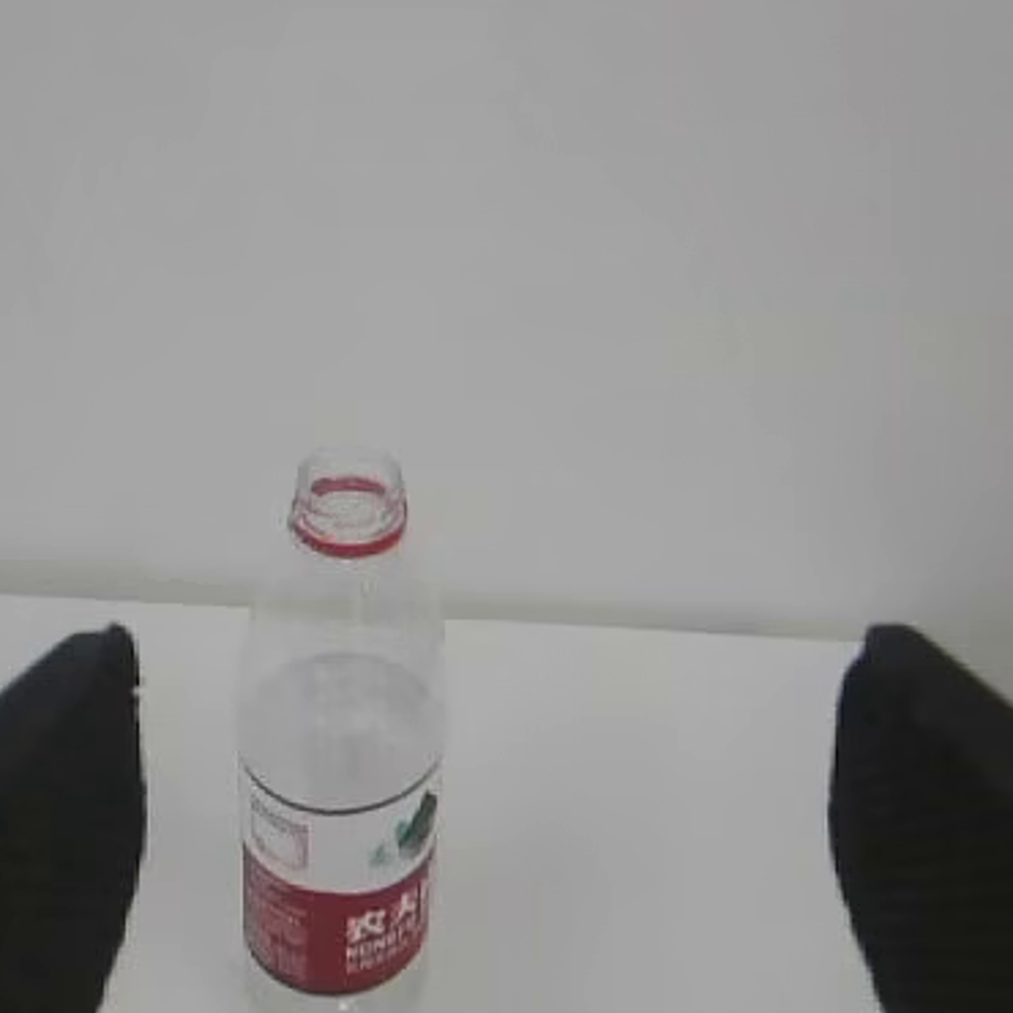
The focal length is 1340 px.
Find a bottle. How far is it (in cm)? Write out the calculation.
Location: (345, 746)
Edge pixels: (238, 742), (443, 742)
Apparent span = 443 − 238 = 205 px
Real span ≈ 6.0 cm
Depth = focal length × real span ÷ apparent span = 1340 × 6.0 ÷ 205 = 39.2 cm
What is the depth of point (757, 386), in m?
0.59
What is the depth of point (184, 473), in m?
0.62
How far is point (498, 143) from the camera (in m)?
0.53
